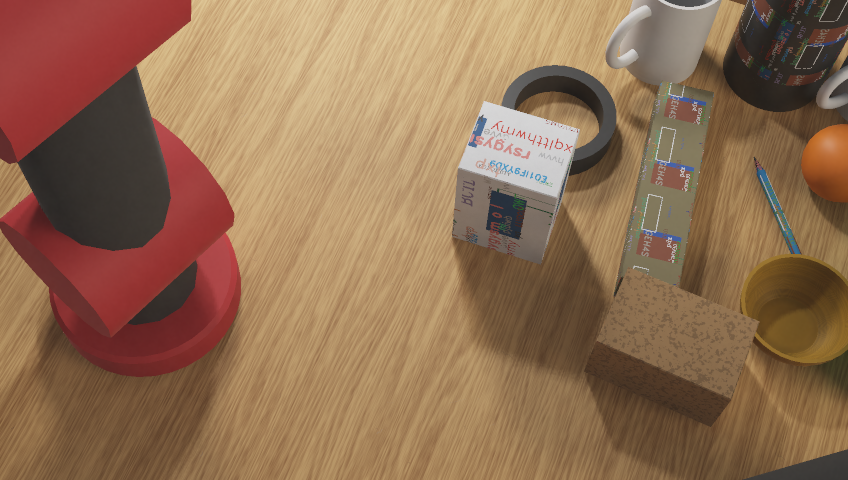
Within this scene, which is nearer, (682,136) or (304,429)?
(304,429)

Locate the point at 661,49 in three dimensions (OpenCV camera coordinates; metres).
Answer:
(0.201, -0.161, 0.975)

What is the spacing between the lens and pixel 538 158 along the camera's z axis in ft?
2.80

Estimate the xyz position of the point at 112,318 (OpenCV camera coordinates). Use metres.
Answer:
(-0.209, 0.053, 0.772)

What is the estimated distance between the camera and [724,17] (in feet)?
3.46

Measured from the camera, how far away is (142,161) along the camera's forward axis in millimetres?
695

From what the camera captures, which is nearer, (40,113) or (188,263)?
(40,113)

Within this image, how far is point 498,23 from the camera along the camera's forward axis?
1.05m

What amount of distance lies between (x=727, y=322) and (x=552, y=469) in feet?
0.55

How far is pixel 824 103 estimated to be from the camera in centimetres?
97.0

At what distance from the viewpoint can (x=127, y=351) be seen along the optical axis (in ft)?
2.81

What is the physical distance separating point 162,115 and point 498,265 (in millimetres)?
319

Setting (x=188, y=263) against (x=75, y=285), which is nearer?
(x=75, y=285)

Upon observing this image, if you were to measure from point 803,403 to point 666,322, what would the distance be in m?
0.14

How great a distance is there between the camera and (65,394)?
2.875 ft

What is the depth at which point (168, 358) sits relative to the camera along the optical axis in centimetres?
85.9

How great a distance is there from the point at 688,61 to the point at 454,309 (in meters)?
0.30
